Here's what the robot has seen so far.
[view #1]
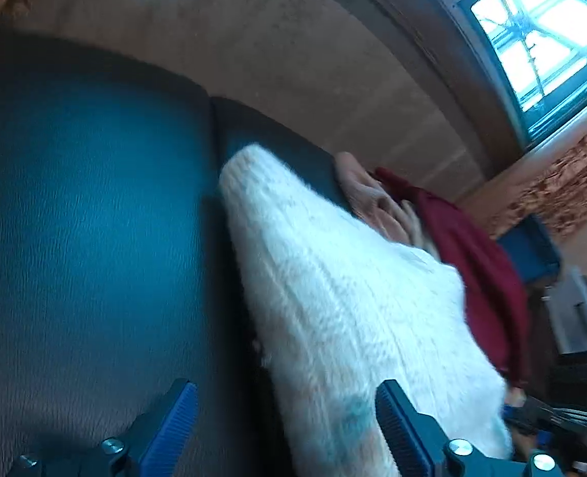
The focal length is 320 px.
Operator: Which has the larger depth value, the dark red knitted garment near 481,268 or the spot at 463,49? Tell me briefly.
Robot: Farther: the spot at 463,49
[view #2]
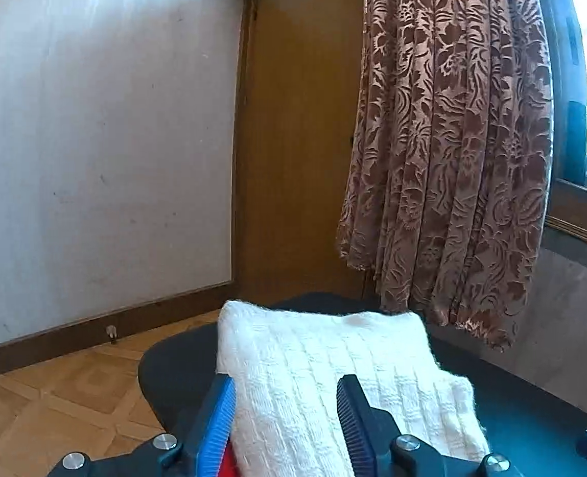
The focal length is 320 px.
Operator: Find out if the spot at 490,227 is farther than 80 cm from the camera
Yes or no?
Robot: No.
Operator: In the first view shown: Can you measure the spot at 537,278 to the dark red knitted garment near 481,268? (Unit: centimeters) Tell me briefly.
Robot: Approximately 68.1 cm.
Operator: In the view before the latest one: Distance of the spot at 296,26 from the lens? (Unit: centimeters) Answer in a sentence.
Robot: The spot at 296,26 sits about 51.3 cm away.
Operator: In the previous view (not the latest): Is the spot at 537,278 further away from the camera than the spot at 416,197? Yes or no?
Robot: Yes.
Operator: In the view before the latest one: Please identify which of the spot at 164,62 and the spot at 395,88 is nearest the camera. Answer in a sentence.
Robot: Pretty sure it's the spot at 164,62.
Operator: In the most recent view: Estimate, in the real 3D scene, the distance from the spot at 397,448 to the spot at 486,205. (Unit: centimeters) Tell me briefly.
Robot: Approximately 51.4 cm.
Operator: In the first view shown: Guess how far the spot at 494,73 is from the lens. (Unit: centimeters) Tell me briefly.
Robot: 65.4 cm from the camera.
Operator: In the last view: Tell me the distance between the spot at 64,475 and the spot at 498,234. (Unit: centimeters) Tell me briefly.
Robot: Straight line: 58.9 cm.
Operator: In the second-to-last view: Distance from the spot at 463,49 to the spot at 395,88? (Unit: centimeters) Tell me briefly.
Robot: Looks like 22.2 cm.
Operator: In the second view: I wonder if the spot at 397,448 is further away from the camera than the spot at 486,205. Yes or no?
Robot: No.
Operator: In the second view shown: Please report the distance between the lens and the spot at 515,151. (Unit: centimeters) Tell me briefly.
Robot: Approximately 41.5 cm.
